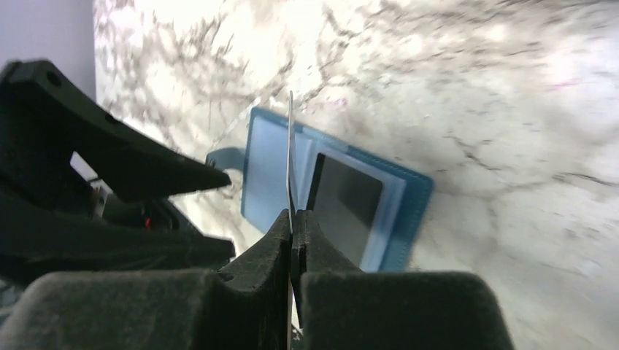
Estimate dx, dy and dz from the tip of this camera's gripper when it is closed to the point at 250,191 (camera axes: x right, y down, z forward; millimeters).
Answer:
(-46, -6, 126)

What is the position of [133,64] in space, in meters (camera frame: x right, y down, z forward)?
(-0.246, -0.156, 0.434)

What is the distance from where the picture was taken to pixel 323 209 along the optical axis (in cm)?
21.6

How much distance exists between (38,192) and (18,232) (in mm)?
41

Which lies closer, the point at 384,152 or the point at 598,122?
the point at 598,122

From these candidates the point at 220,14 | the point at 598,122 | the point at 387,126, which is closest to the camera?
the point at 598,122

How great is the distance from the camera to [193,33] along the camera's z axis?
31.7cm

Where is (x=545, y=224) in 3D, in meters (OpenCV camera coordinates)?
(0.104, 0.021, 0.139)

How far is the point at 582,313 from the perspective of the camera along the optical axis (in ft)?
0.44

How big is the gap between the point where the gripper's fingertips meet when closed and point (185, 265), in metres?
0.07

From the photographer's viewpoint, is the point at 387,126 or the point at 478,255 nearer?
the point at 478,255

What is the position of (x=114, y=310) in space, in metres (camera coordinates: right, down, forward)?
(-0.020, 0.013, 0.031)

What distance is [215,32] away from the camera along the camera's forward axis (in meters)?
0.29

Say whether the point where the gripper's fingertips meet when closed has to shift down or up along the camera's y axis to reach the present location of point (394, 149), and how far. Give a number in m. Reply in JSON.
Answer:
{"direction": "up", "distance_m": 0.034}

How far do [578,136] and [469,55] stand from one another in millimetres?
58

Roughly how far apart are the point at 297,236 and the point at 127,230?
0.300 feet

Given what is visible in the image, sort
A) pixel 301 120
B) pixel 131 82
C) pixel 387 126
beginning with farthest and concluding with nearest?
pixel 131 82 → pixel 301 120 → pixel 387 126

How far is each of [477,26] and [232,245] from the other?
0.17m

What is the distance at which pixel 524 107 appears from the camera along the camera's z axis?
0.14 metres

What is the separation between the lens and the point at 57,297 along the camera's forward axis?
0.105 ft

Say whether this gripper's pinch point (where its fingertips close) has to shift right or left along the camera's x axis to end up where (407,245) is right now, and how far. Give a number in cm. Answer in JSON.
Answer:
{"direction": "right", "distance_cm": 6.2}

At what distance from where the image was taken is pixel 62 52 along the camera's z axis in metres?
0.54

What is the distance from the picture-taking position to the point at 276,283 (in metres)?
0.07

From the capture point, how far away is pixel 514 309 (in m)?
0.15

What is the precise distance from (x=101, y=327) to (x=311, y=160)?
0.630 ft

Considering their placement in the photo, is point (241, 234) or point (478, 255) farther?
point (241, 234)
